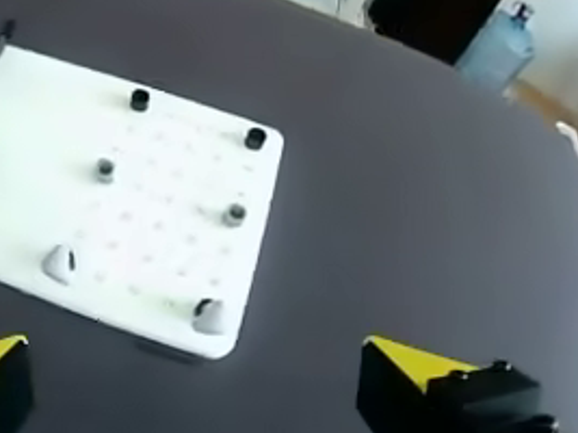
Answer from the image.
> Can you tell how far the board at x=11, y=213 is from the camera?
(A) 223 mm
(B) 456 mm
A
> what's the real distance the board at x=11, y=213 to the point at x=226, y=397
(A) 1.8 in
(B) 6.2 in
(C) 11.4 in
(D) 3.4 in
B
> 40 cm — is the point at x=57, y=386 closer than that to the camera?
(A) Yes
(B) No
A
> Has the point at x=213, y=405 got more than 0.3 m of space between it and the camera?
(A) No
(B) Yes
A
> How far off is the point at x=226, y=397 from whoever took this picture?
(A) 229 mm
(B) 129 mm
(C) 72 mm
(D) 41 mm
A
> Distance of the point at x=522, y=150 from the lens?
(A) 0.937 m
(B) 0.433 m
B
